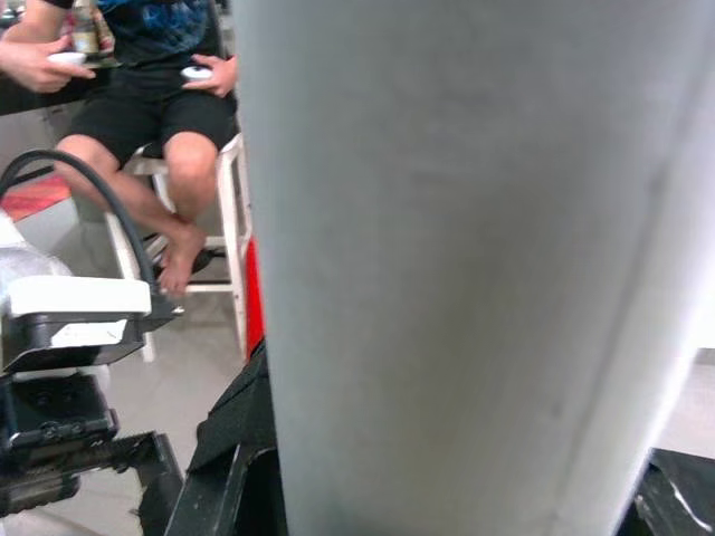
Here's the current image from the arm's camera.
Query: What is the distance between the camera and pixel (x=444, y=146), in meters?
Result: 0.040 m.
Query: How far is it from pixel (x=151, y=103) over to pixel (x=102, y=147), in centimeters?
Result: Roughly 20.0 cm.
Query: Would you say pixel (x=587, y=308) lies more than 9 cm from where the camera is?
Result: No.
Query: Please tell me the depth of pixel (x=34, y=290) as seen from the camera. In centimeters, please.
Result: Somewhere near 15.1 cm.
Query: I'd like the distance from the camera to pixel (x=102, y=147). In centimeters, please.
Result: 104.9 cm, roughly.
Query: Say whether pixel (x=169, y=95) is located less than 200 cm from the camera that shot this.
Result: Yes.
